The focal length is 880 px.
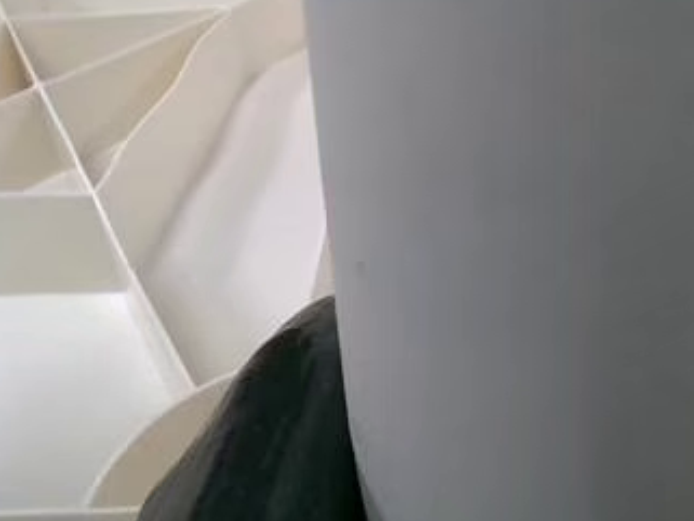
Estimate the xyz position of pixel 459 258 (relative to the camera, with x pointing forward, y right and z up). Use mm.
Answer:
(53, 7, 0)

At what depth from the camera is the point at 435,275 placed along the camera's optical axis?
0.054 meters

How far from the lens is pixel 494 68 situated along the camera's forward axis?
4.9 centimetres

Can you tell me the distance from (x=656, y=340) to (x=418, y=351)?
0.59 inches

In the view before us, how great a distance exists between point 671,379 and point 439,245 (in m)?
0.017

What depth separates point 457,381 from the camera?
5.5 cm

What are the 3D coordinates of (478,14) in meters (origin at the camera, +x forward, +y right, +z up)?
(0.048, 0.007, 0.014)

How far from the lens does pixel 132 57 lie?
34.3 cm

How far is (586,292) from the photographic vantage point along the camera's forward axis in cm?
5.0

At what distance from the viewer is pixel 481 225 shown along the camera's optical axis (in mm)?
51

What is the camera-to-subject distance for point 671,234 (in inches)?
1.92

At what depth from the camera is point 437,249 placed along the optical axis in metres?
0.053

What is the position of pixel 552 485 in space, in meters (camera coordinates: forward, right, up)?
(0.055, 0.013, -0.015)

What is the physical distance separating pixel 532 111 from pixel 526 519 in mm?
27

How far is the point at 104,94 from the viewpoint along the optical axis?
13.07 inches
